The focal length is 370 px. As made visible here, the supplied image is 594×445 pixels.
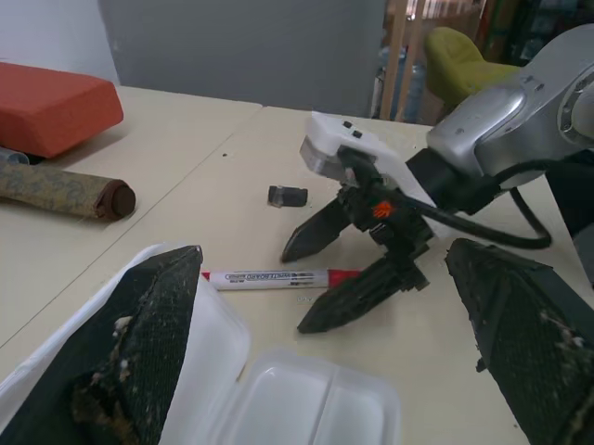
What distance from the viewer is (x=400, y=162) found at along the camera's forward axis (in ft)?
0.71

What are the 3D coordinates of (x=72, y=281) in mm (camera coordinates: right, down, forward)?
(-179, 45, 290)

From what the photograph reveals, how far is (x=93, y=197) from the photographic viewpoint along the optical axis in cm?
33.6

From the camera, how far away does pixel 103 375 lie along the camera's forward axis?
0.06m

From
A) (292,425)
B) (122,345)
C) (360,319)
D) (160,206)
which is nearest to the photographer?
(122,345)

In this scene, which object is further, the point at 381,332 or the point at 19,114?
the point at 19,114

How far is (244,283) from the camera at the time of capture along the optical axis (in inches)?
10.92

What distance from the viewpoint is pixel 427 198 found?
22.8 centimetres

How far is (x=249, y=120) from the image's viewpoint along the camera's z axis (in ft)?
1.81

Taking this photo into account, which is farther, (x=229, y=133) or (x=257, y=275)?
(x=229, y=133)

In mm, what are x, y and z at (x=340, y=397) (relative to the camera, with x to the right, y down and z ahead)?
(25, 100, 211)

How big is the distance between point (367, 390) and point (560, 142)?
18.5 cm

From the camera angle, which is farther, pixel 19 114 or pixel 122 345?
pixel 19 114

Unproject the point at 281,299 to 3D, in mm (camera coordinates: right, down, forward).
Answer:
(-11, 55, 269)

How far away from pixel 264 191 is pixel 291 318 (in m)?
0.17

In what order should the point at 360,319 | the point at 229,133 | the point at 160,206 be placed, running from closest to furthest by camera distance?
the point at 360,319, the point at 160,206, the point at 229,133

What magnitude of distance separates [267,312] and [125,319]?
202mm

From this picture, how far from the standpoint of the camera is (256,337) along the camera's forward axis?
0.799 feet

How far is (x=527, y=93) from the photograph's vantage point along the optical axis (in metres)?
0.21

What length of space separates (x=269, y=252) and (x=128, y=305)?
0.798 ft

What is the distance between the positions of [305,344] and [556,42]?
0.798 ft

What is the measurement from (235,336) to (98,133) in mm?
361

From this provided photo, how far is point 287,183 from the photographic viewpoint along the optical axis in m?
0.40
